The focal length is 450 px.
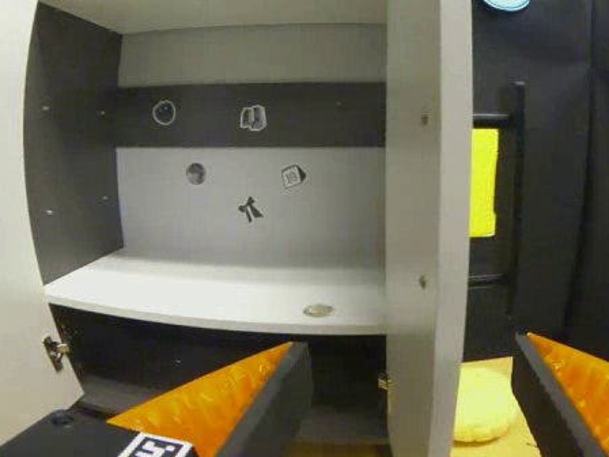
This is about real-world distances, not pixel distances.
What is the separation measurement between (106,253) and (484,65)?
0.954 metres

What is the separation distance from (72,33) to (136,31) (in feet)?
0.477

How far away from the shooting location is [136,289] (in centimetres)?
56.9

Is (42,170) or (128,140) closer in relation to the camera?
(42,170)

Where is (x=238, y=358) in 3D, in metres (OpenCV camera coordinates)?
(-0.131, 0.276, 0.780)

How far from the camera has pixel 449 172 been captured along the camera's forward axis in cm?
18.1

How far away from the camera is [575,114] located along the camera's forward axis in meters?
0.927

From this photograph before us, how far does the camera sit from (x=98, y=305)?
1.676 ft

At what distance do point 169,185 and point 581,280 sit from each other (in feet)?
3.472

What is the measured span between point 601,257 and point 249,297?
930 millimetres

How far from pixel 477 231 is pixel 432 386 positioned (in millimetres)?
894

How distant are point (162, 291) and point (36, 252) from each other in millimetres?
191

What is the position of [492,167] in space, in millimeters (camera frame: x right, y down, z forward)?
(460, -161, 984)

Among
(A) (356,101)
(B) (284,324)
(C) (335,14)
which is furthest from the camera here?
(A) (356,101)

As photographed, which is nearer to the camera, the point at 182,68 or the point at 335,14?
the point at 335,14

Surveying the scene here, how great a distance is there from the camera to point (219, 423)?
0.353 feet

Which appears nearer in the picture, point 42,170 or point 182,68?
point 42,170

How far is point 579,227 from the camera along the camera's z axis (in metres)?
1.004

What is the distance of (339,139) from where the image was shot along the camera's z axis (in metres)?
0.670

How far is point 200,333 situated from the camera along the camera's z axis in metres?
0.861

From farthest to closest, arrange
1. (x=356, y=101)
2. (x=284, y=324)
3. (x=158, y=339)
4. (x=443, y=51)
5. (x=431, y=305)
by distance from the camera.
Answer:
1. (x=158, y=339)
2. (x=356, y=101)
3. (x=284, y=324)
4. (x=431, y=305)
5. (x=443, y=51)

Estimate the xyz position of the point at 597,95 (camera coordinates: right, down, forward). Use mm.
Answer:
(759, -374, 896)

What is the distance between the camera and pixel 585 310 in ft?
3.357
